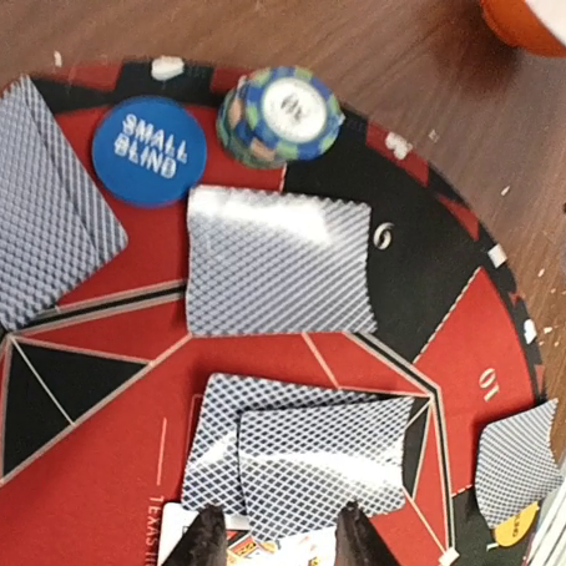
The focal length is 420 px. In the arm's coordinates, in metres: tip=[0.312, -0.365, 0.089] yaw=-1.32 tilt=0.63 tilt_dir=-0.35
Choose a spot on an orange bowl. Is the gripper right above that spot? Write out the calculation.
Orange bowl: at (549, 28)
Going straight down, the gripper lands at: (213, 451)
Offset right in the picture ≈ 0.213 m
Offset up in the picture ≈ 0.257 m
Picture right, in the arm's axes = (cos(yaw), sin(yaw)) = (cos(-1.32), sin(-1.32)) = (0.248, -0.969)
Picture up, in the arm's axes = (-sin(yaw), cos(yaw)) = (0.969, 0.248)
Move = offset right × picture right + offset up × picture up = 0.213 × (0.248, -0.969) + 0.257 × (0.969, 0.248) = (0.302, -0.143) m
Goal = tip + move = (0.312, -0.365) + (0.302, -0.143) = (0.614, -0.508) m
Length of the move = √(0.302² + (-0.143)²) = 0.334 m
Lined up (within 0.02 m)? 0.334 ≥ 0.02, so no
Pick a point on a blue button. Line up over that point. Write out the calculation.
Blue button: at (150, 146)
Going straight down, the gripper lands at: (213, 451)
Offset right in the picture ≈ -0.029 m
Offset up in the picture ≈ 0.125 m
Picture right, in the arm's axes = (cos(yaw), sin(yaw)) = (cos(-1.32), sin(-1.32)) = (0.248, -0.969)
Picture up, in the arm's axes = (-sin(yaw), cos(yaw)) = (0.969, 0.248)
Move = offset right × picture right + offset up × picture up = -0.029 × (0.248, -0.969) + 0.125 × (0.969, 0.248) = (0.114, 0.059) m
Goal = tip + move = (0.312, -0.365) + (0.114, 0.059) = (0.426, -0.306) m
Length of the move = √(0.114² + 0.059²) = 0.128 m
Lined up before moving (within 0.02 m)? 0.128 ≥ 0.02, so no
